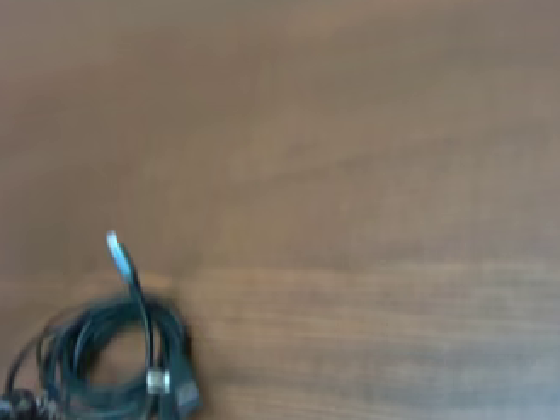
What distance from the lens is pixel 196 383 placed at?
1.158 ft

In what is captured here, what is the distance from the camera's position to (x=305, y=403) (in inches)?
12.41

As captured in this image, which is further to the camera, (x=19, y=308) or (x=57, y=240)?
(x=57, y=240)

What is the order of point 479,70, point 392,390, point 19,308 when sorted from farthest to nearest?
1. point 19,308
2. point 479,70
3. point 392,390

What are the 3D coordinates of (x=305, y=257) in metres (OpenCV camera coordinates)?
(0.019, 0.033, 0.384)

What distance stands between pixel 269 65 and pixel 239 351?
1.040 ft

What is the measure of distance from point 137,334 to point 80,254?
0.12 m

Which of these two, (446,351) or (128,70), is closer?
(446,351)

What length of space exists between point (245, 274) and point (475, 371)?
0.17 m

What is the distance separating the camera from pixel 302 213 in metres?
0.41

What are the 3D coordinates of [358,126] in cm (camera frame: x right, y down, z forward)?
(6.5, -6.8, 45.2)

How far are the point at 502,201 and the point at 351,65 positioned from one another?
223mm

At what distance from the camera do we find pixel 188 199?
48.0cm

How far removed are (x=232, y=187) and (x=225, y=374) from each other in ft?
0.55

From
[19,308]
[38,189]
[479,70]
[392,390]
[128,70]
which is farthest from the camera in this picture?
[128,70]

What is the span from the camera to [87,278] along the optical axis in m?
0.47

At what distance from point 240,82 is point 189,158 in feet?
0.35

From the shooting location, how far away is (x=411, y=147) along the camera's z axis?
41.1 cm

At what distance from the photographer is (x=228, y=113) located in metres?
0.54

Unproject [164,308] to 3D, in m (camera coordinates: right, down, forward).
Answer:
(-0.079, 0.068, 0.389)

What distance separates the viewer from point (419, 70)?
18.33 inches

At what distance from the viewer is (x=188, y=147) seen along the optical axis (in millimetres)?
530

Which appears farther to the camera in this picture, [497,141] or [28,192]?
[28,192]
